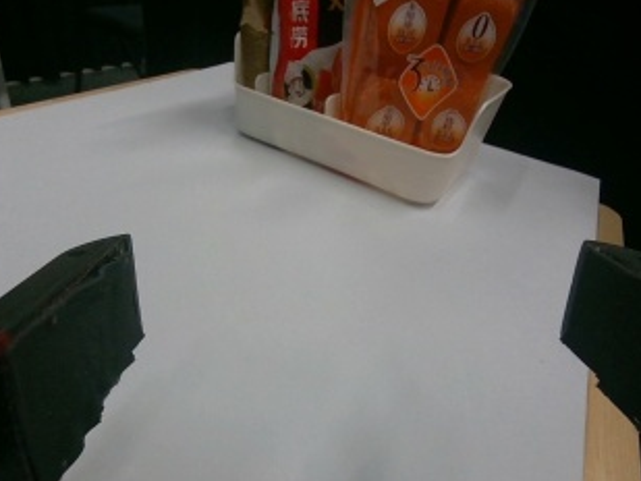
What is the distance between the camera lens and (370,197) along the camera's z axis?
15.13 inches

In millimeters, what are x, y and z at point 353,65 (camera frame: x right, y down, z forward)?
(27, -143, 369)

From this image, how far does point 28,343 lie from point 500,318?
273 mm

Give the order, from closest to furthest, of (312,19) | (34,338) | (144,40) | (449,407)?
(34,338) → (449,407) → (312,19) → (144,40)

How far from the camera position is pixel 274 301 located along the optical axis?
26.1 centimetres

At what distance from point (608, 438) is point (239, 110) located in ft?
1.215

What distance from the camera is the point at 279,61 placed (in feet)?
1.297

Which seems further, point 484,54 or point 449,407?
point 484,54

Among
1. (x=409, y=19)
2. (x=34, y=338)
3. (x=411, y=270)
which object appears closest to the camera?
(x=34, y=338)

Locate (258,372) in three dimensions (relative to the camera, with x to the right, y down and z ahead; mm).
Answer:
(-30, 64, 219)

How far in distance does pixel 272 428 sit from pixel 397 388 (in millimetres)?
66

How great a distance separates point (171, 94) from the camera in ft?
1.688

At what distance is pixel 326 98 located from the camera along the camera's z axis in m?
0.421

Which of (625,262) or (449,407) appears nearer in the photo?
(625,262)

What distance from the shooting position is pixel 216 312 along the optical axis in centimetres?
24.7

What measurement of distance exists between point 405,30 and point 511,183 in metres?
0.200

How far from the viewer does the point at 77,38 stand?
7.334 feet

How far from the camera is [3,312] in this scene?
0.204 ft

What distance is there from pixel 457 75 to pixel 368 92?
7.1 cm

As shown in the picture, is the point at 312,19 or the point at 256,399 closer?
the point at 256,399

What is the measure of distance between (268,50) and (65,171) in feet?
0.659

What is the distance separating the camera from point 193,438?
18.5 cm

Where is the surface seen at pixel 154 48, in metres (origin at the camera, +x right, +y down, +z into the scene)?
(-0.538, -0.621, 1.441)
